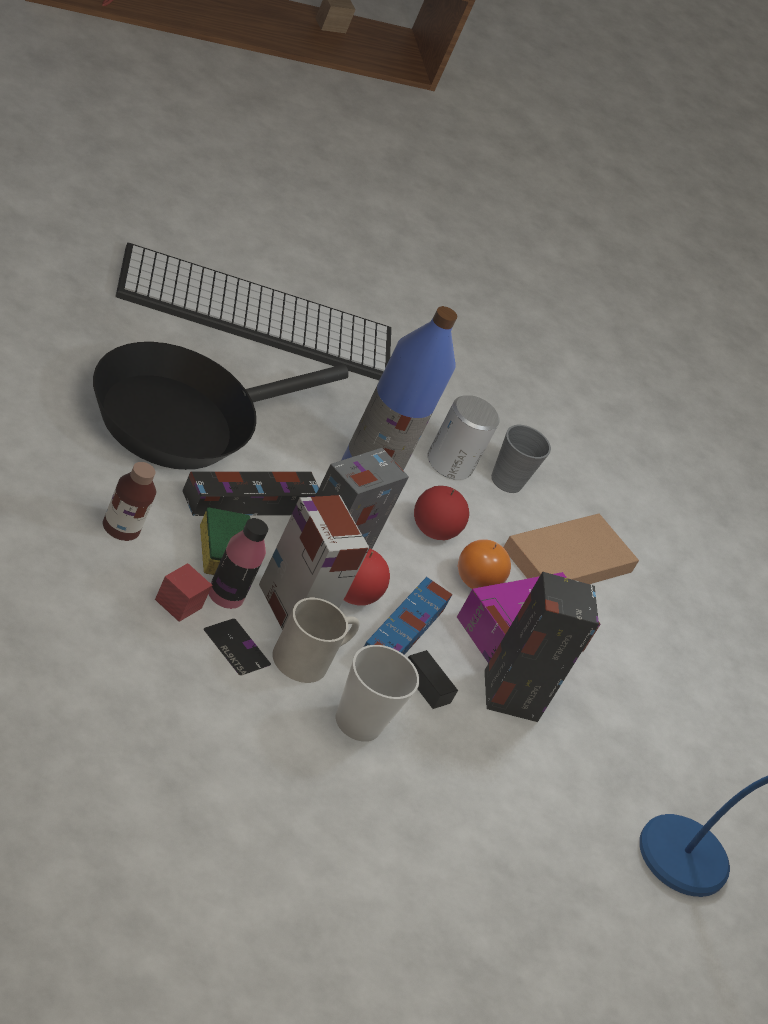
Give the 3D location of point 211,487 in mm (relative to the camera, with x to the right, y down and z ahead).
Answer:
(-235, -33, 2960)

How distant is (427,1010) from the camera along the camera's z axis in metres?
2.509

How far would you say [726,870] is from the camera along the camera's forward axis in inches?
111.19

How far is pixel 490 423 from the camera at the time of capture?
317.4cm

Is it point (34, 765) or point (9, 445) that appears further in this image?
point (9, 445)

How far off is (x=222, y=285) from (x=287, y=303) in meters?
0.105

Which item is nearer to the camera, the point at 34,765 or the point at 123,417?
the point at 34,765

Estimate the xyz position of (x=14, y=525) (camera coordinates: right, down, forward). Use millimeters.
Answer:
(-481, 18, 2828)

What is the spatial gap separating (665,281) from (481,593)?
42.70 inches

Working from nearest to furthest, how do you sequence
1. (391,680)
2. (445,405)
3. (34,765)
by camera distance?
(34,765), (391,680), (445,405)

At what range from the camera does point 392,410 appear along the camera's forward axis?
119.54 inches

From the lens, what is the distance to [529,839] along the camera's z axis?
276.1 centimetres

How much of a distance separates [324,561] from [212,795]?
0.341 m

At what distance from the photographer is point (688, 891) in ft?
9.122

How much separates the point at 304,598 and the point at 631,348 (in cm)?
106.4

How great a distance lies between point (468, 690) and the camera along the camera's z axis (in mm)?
2917

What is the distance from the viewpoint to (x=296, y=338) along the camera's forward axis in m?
3.309
